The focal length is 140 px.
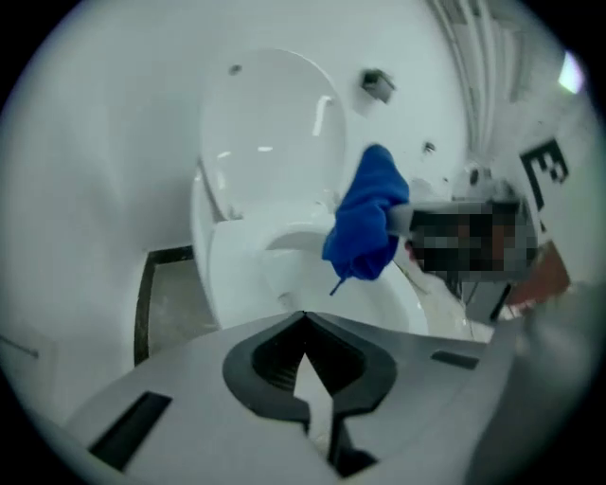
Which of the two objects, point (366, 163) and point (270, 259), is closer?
point (366, 163)

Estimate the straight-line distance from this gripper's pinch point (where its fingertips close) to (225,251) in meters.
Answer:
0.180

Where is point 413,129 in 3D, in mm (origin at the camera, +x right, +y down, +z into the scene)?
(939, -966, 847)

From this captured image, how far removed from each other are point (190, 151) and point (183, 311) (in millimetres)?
639

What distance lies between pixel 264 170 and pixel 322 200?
0.192 meters

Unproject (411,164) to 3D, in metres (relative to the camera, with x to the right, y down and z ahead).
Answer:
(1.086, -0.784, 1.131)

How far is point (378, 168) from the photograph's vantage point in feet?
0.389

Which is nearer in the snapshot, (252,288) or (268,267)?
(252,288)

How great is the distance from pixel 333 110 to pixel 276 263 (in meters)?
0.457

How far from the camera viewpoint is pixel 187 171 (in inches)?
17.27

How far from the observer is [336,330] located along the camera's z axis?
7.5 cm

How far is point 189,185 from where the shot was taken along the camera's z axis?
474 millimetres

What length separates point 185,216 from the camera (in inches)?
21.01

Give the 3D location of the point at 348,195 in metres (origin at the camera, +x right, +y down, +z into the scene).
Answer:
(0.045, -0.046, 0.133)

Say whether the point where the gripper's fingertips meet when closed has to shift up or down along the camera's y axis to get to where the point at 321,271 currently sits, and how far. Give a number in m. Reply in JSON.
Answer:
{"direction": "down", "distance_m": 0.039}

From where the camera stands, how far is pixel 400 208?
105 mm

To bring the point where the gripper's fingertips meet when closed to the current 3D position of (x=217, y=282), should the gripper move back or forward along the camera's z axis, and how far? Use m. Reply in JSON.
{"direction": "forward", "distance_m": 0.070}

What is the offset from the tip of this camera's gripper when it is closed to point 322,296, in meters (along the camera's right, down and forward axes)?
(0.054, 0.123, 0.338)

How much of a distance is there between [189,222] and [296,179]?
554 mm

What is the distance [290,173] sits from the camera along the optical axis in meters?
0.338

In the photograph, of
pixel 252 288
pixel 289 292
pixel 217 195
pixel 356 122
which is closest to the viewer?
pixel 252 288

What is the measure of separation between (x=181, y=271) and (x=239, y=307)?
674 mm

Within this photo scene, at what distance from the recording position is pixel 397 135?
818 millimetres

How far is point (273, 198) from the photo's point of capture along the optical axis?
342 millimetres

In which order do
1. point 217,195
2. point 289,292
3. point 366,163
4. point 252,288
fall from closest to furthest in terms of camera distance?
point 366,163 → point 252,288 → point 217,195 → point 289,292

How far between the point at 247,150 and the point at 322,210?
246mm

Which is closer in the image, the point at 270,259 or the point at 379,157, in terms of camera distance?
the point at 379,157
